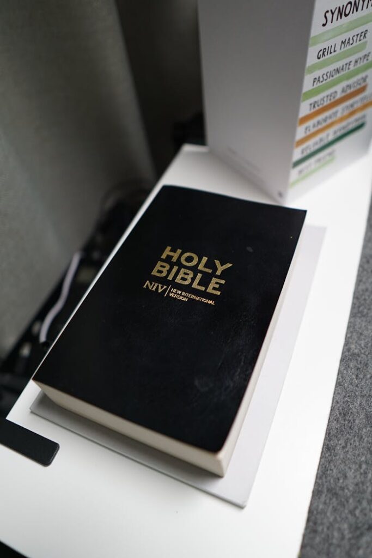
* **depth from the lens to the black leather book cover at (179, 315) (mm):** 338
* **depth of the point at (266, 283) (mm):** 349
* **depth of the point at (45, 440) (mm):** 345
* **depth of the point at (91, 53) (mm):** 453
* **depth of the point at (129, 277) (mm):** 367
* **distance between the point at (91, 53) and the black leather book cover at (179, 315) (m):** 0.289
